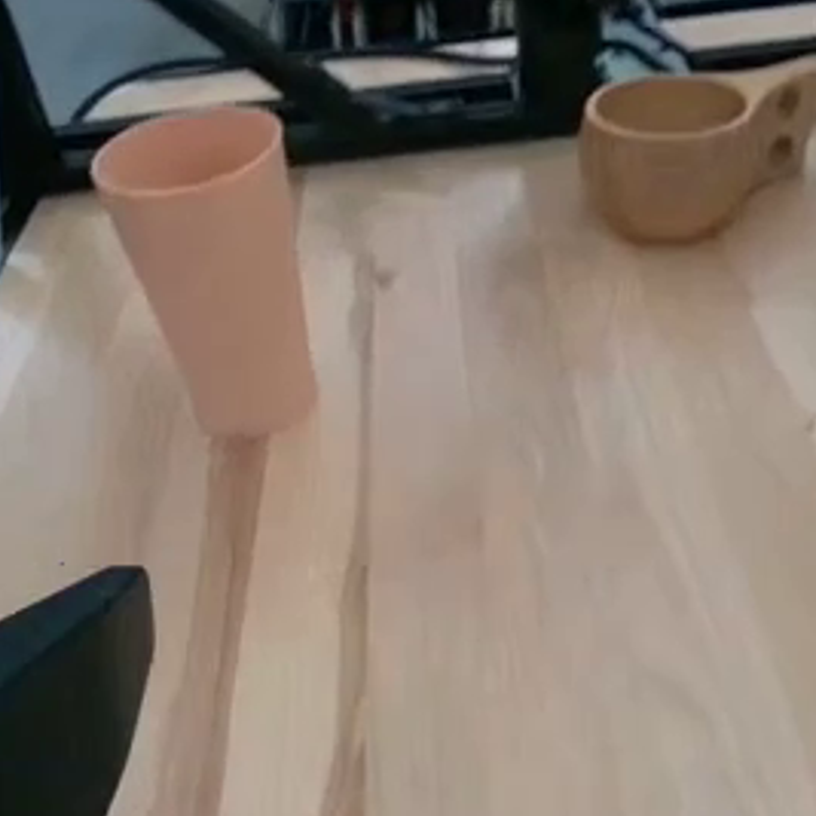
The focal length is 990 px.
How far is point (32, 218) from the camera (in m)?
0.651
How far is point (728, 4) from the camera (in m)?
0.792
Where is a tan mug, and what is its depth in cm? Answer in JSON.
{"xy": [689, 139], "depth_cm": 49.4}
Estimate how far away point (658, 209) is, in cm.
52.0
